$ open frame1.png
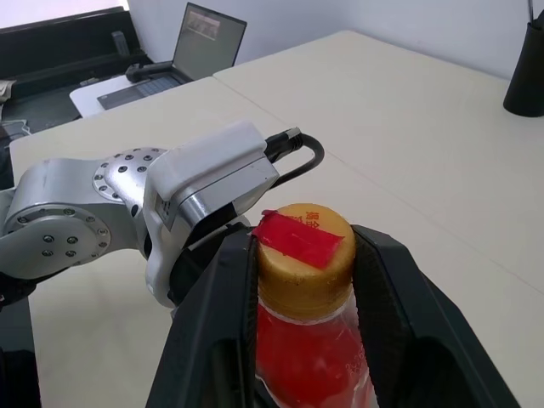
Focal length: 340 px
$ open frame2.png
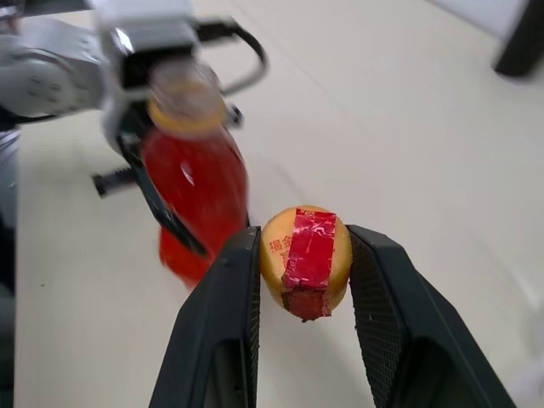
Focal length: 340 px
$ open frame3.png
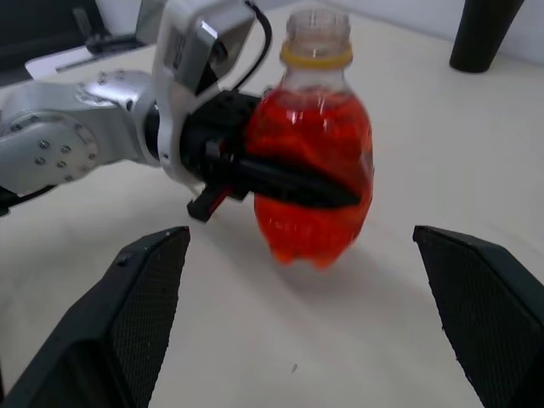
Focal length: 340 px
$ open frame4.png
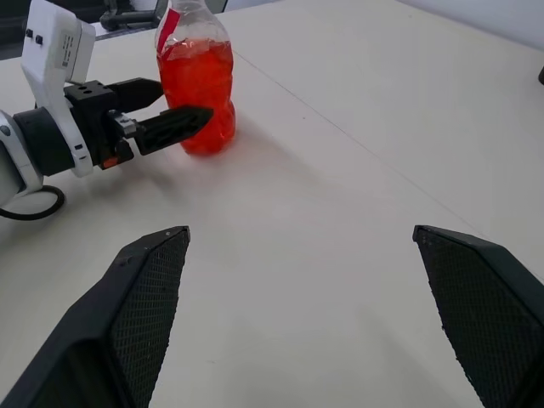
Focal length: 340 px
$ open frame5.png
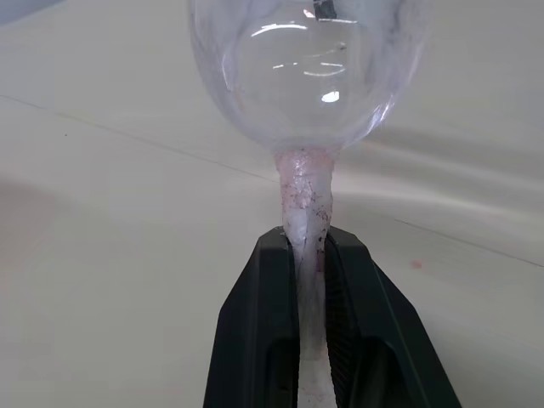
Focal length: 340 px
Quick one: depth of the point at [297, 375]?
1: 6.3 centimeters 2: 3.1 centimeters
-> 1
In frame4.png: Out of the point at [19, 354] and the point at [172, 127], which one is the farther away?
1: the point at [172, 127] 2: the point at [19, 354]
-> 1
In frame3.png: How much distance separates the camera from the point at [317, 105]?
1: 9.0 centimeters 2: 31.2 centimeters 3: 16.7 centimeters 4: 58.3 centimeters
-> 3
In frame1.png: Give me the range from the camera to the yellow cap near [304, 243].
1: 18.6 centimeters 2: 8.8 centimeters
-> 2
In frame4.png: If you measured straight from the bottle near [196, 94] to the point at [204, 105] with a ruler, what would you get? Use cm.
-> 1.2 centimeters
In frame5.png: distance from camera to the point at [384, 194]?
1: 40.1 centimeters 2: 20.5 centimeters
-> 2
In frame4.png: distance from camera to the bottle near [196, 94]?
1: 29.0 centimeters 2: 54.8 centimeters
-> 1
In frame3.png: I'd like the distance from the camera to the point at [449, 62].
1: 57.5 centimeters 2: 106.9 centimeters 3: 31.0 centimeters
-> 1
